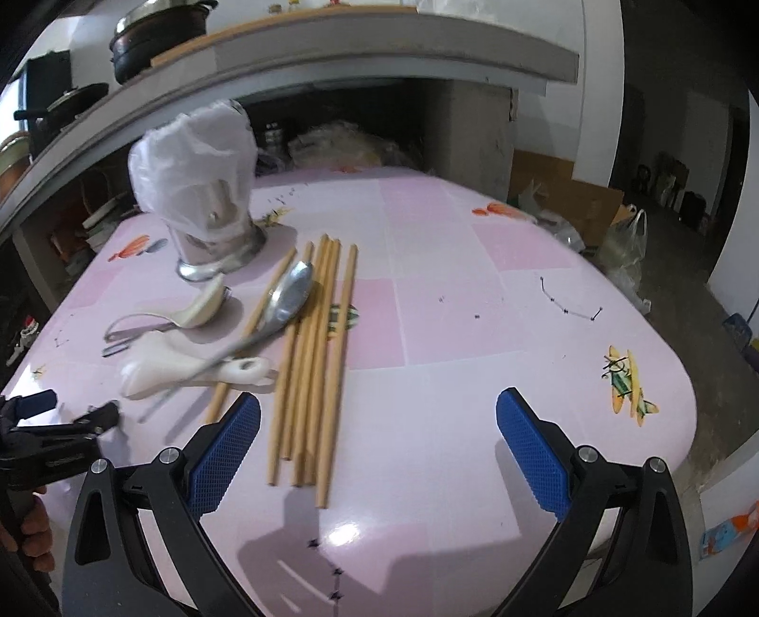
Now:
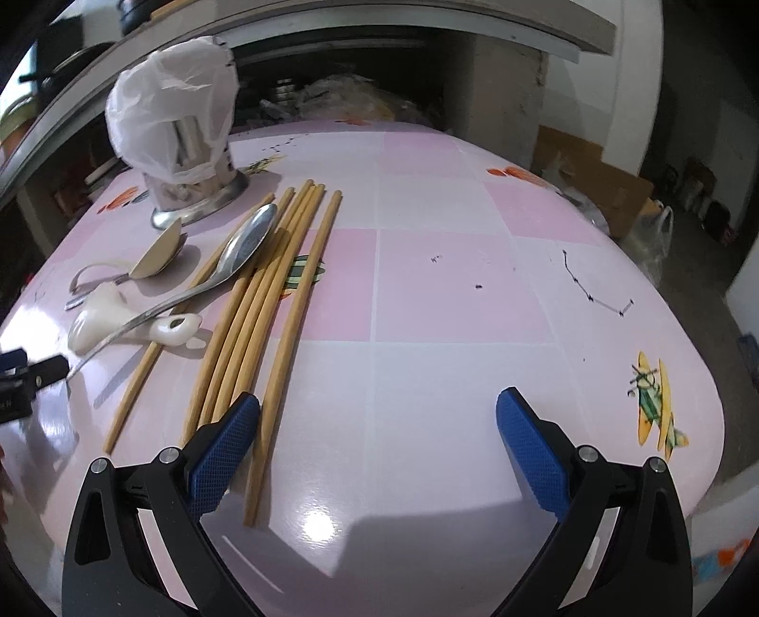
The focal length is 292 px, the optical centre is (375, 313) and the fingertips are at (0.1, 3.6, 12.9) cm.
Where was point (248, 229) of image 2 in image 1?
[287, 283]
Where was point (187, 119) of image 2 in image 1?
[216, 181]
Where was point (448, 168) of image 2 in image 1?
[438, 214]
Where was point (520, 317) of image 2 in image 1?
[511, 334]
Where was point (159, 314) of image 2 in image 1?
[223, 359]
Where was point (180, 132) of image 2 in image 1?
[208, 192]
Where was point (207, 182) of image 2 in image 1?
[235, 239]
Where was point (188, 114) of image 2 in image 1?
[219, 178]
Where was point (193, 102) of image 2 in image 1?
[223, 166]
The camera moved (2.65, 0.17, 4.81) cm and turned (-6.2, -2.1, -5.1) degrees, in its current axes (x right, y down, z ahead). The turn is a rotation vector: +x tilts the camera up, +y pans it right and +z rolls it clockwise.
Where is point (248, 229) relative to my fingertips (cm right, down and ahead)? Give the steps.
In image 1: (287, 283)
Lens distortion: too large to triangulate
Estimated depth ~ 16.3 cm
Right of the camera ~ -7.9 cm
Down from the camera ~ -5.2 cm
Offset = (right, down, depth) - fingertips = (-7.9, -5.2, 16.3) - (0.1, 3.6, 12.9) = (-8.0, -8.8, 3.4) cm
Would the fingertips close on that exact spot? no
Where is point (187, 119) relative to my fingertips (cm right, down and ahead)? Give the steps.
In image 1: (216, 181)
Lens distortion: too large to triangulate
Estimated depth ~ 15.5 cm
Right of the camera ~ -14.8 cm
Down from the camera ~ -15.3 cm
Offset = (right, down, depth) - fingertips = (-14.8, -15.3, 15.5) - (0.1, 3.6, 12.9) = (-14.9, -18.9, 2.6) cm
Would the fingertips close on that exact spot? no
